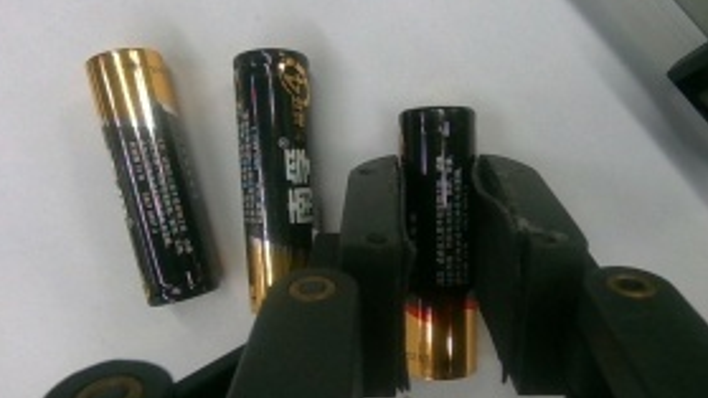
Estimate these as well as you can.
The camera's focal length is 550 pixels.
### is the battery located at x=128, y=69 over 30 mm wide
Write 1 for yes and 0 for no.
0

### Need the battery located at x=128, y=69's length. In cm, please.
That's around 4.8 cm.

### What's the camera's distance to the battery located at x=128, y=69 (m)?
That's 0.103 m.

